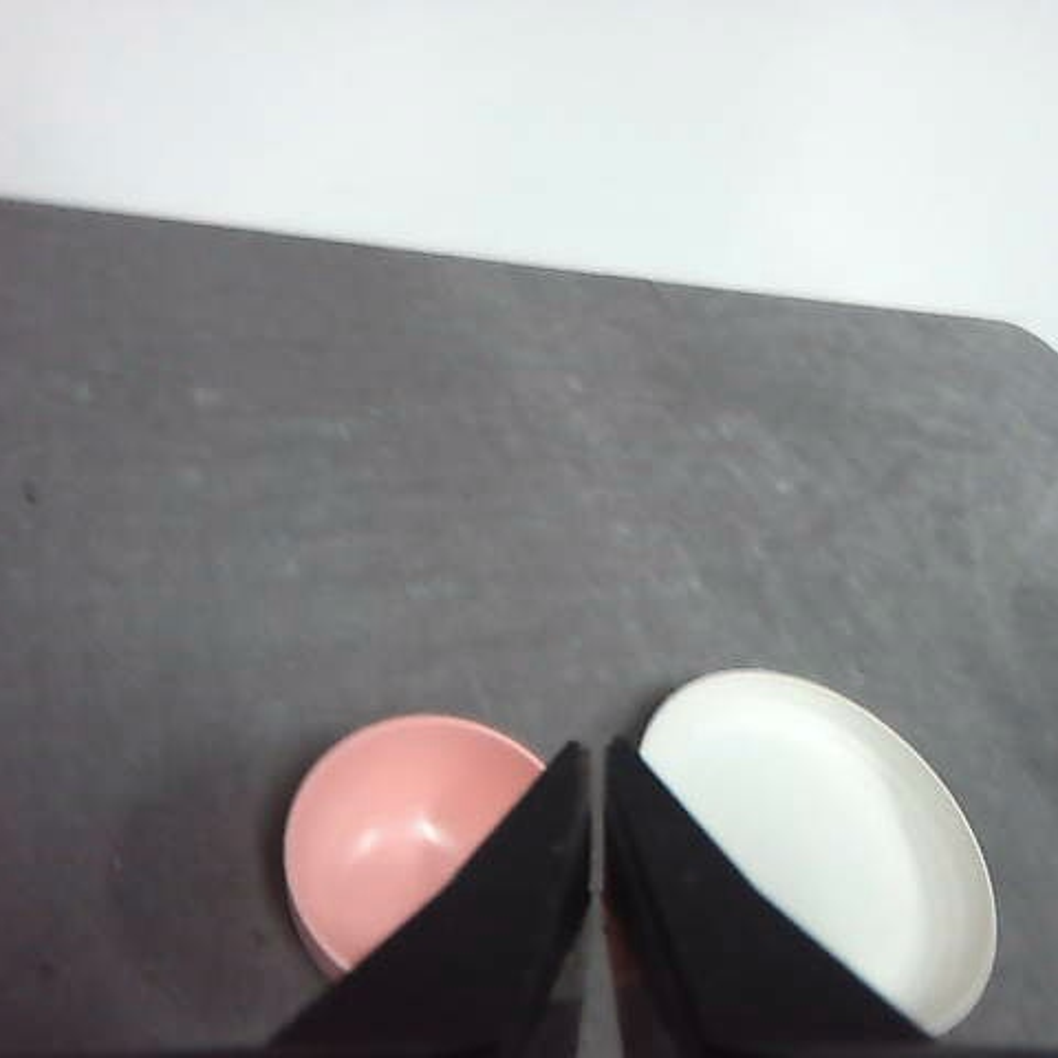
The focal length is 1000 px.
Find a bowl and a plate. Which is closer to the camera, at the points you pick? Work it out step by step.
Bowl: at (408, 834), depth ≈ 44.2 cm
Plate: at (825, 827), depth ≈ 53.9 cm
Depths: 44.2 < 53.9
Closer to the camera: bowl
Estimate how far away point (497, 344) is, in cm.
76.2
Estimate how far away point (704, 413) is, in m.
0.803
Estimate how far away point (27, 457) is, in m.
0.522
